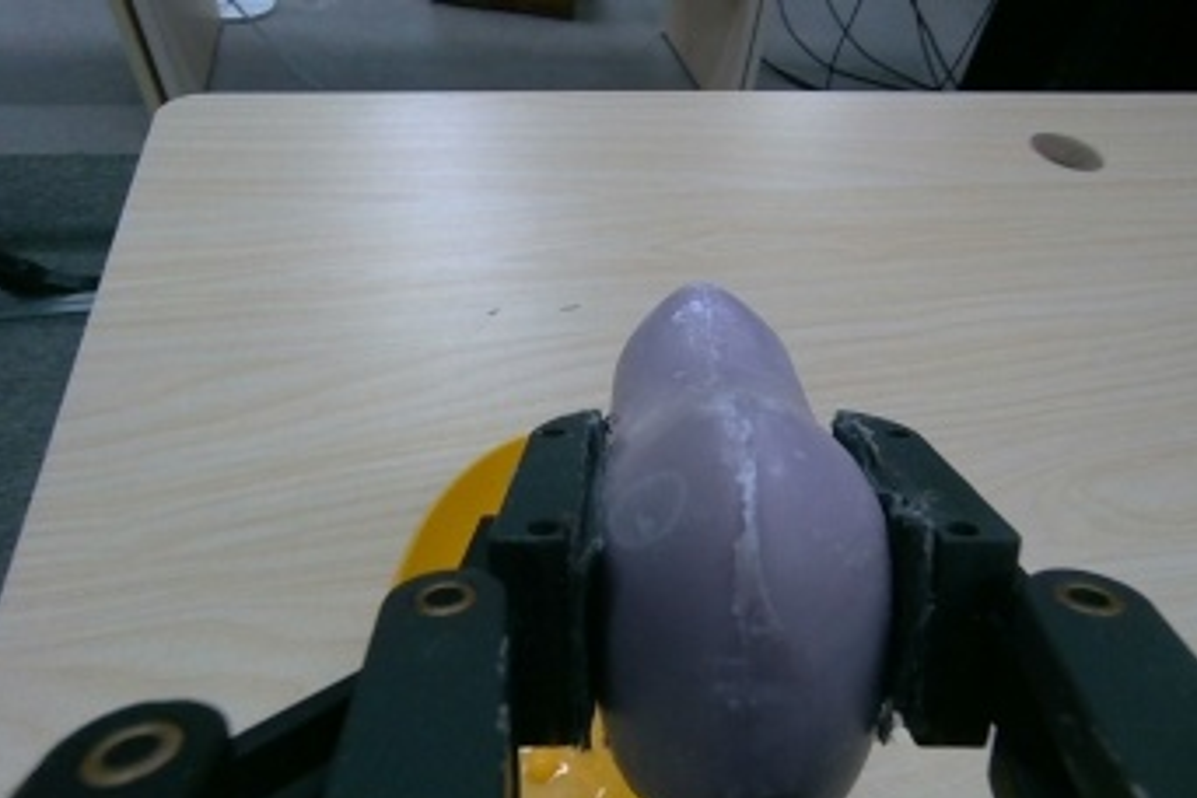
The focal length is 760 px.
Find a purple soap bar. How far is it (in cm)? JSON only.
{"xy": [747, 558], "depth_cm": 7.0}
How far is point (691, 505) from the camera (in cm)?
7.5
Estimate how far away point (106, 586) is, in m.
0.226
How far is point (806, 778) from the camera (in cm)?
7.1
